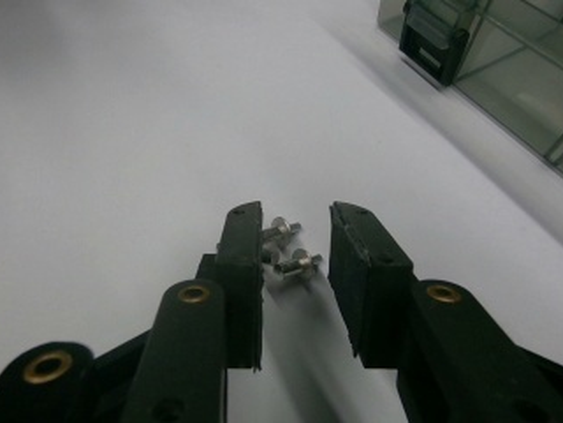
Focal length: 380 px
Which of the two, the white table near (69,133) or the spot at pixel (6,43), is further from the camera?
The spot at pixel (6,43)

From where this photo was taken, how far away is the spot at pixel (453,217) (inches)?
5.0 inches

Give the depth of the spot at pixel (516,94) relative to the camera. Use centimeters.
13.4 centimeters

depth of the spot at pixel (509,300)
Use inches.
4.5 inches

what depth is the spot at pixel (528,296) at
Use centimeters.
11.4 centimeters

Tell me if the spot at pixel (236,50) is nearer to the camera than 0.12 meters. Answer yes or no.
No

